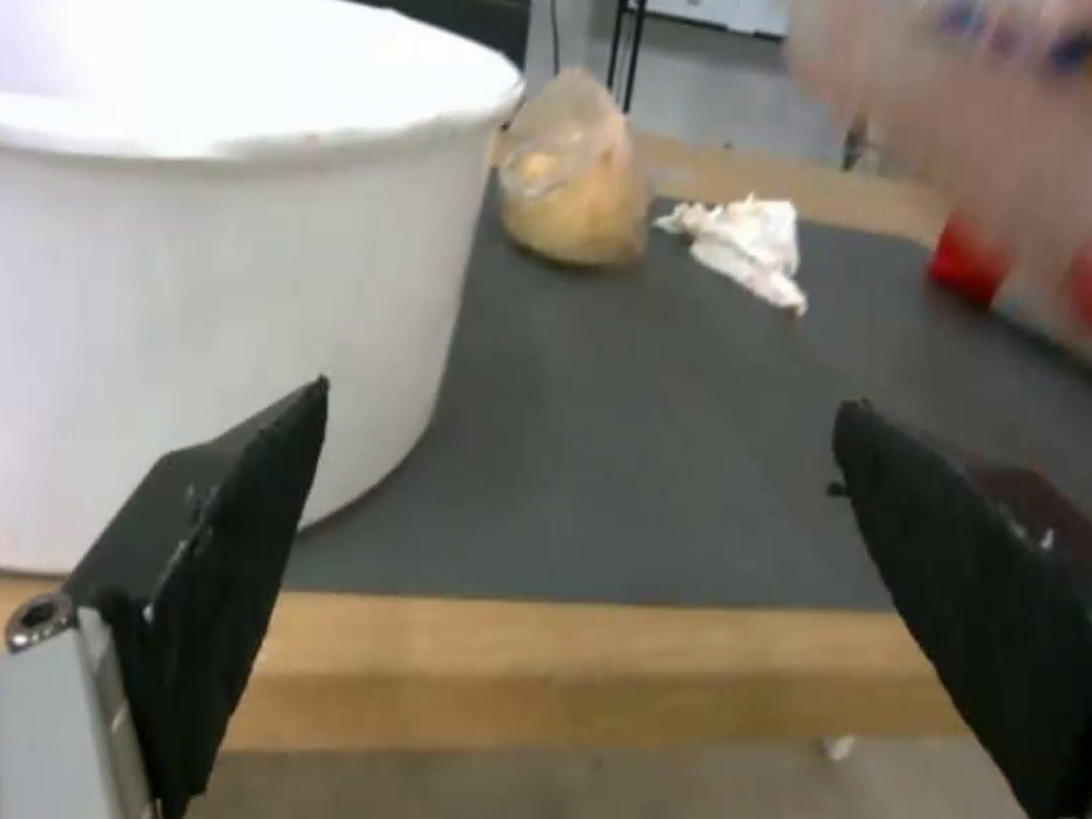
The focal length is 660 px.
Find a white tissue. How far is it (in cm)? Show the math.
Location: (743, 239)
Endpoints: (725, 274), (769, 201)
Size in the image = √((769 − 725)² + (274 − 201)²) = 85 px
Real size ≈ 5.4 cm
Depth = focal length × real size ÷ size in the image = 660 × 5.4 ÷ 85 = 41.9 cm
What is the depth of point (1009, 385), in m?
0.380
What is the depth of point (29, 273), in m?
0.120
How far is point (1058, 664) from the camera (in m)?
0.079
